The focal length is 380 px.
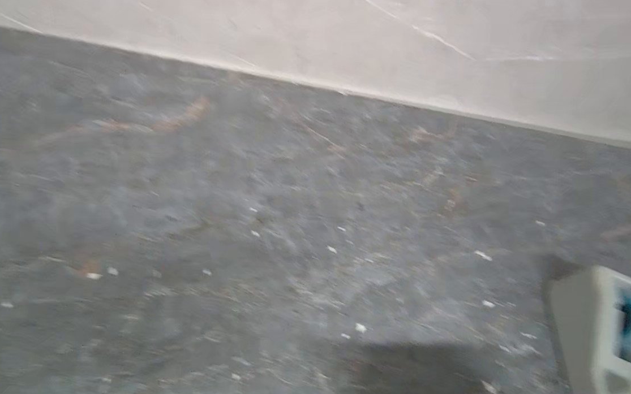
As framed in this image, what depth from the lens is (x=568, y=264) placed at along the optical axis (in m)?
0.46

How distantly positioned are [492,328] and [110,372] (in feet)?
1.06

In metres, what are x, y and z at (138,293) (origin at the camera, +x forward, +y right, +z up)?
(0.261, -0.133, -0.067)

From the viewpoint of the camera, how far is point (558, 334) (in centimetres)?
39.2

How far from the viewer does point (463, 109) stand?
61.1 centimetres

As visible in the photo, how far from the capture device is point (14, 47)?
0.35m

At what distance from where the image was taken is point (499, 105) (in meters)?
0.62

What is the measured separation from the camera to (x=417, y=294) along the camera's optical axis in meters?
0.36

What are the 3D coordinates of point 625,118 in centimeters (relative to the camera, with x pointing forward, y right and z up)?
(68.5, 44.9, 10.6)

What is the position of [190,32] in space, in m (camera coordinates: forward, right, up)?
(0.443, -0.151, 0.184)

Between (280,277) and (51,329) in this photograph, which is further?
(280,277)

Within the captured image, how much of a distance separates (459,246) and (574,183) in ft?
0.79

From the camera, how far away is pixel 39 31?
37.9 centimetres

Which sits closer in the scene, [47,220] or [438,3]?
[47,220]

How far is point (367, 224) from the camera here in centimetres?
39.0

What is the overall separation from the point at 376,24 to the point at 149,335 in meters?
0.41

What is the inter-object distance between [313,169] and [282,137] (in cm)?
4.9

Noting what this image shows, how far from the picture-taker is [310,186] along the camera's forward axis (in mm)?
393

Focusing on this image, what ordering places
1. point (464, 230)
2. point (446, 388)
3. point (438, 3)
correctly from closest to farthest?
point (446, 388)
point (464, 230)
point (438, 3)

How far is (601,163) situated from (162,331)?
2.065ft

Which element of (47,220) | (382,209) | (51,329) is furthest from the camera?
(382,209)

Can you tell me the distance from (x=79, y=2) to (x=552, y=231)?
0.58 metres

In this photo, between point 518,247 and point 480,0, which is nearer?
point 518,247
